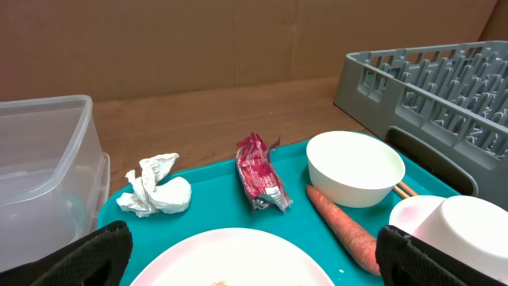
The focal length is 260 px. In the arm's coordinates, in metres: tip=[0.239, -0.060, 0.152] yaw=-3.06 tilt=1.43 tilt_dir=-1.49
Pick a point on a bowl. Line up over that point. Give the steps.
Bowl: pixel (357, 168)
Going straight down, the gripper lands: below the image
Gap right in the image ≈ 0.144 m
Gap up in the image ≈ 0.212 m
Image right, in the arm's axes = (cos(yaw), sin(yaw)) = (cos(-3.06), sin(-3.06)) = (-0.997, -0.082)
Image up, in the arm's axes = (-sin(yaw), cos(yaw)) = (0.082, -0.997)
Move = gap right × image right + gap up × image up = 0.144 × (-0.997, -0.082) + 0.212 × (0.082, -0.997) = (-0.126, -0.223) m
Target = tip + move = (0.239, -0.060) + (-0.126, -0.223) = (0.113, -0.283) m
Distance to move = √((-0.126)² + (-0.223)²) = 0.256 m
Lined up already (within 0.02 m)? 0.256 ≥ 0.02, so no
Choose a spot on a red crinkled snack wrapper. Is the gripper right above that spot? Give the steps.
Red crinkled snack wrapper: pixel (263, 186)
Going straight down, the gripper lands: below the image
Gap right in the image ≈ 0.016 m
Gap up in the image ≈ 0.184 m
Image right, in the arm's axes = (cos(yaw), sin(yaw)) = (cos(-3.06), sin(-3.06)) = (-0.997, -0.082)
Image up, in the arm's axes = (-sin(yaw), cos(yaw)) = (0.082, -0.997)
Move = gap right × image right + gap up × image up = 0.016 × (-0.997, -0.082) + 0.184 × (0.082, -0.997) = (-0.001, -0.185) m
Target = tip + move = (0.239, -0.060) + (-0.001, -0.185) = (0.238, -0.245) m
Distance to move = √((-0.001)² + (-0.185)²) = 0.185 m
Lined up (within 0.02 m)? 0.185 ≥ 0.02, so no
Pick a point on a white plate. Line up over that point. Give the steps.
White plate: pixel (242, 257)
Going straight down, the gripper lands: below the image
Gap right in the image ≈ -0.007 m
Gap up in the image ≈ 0.086 m
Image right, in the arm's axes = (cos(yaw), sin(yaw)) = (cos(-3.06), sin(-3.06)) = (-0.997, -0.082)
Image up, in the arm's axes = (-sin(yaw), cos(yaw)) = (0.082, -0.997)
Move = gap right × image right + gap up × image up = -0.007 × (-0.997, -0.082) + 0.086 × (0.082, -0.997) = (0.014, -0.085) m
Target = tip + move = (0.239, -0.060) + (0.014, -0.085) = (0.253, -0.145) m
Distance to move = √(0.014² + (-0.085)²) = 0.086 m
Lined up already (within 0.02 m)? 0.086 ≥ 0.02, so no
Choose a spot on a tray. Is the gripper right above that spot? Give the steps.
Tray: pixel (219, 210)
Going straight down, the gripper lands: below the image
Gap right in the image ≈ -0.038 m
Gap up in the image ≈ 0.153 m
Image right, in the arm's axes = (cos(yaw), sin(yaw)) = (cos(-3.06), sin(-3.06)) = (-0.997, -0.082)
Image up, in the arm's axes = (-sin(yaw), cos(yaw)) = (0.082, -0.997)
Move = gap right × image right + gap up × image up = -0.038 × (-0.997, -0.082) + 0.153 × (0.082, -0.997) = (0.050, -0.149) m
Target = tip + move = (0.239, -0.060) + (0.050, -0.149) = (0.289, -0.209) m
Distance to move = √(0.050² + (-0.149)²) = 0.157 m
Lined up (within 0.02 m)? 0.157 ≥ 0.02, so no
